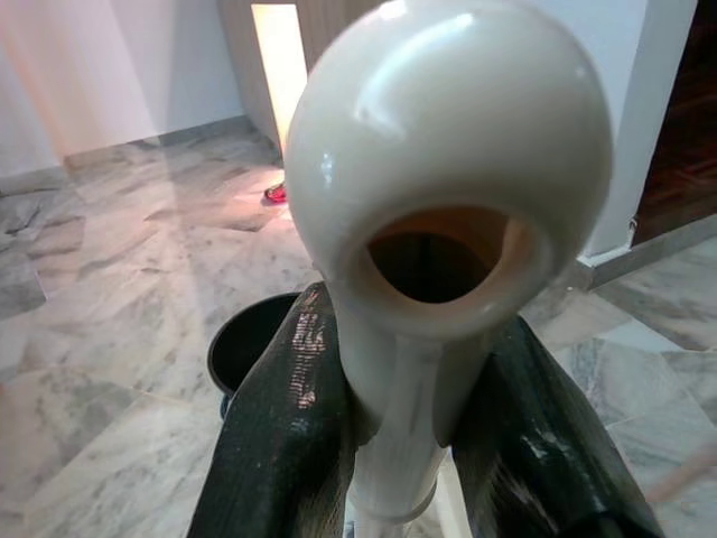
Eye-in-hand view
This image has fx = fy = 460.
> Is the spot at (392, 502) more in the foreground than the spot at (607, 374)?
Yep.
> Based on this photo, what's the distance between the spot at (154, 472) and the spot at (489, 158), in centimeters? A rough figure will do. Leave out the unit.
109
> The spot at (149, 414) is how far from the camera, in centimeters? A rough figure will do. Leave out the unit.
107
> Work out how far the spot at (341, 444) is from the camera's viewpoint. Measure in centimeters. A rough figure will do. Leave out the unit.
6
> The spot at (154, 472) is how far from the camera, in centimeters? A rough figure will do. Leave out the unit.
95
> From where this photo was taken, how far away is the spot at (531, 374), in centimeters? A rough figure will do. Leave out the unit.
6
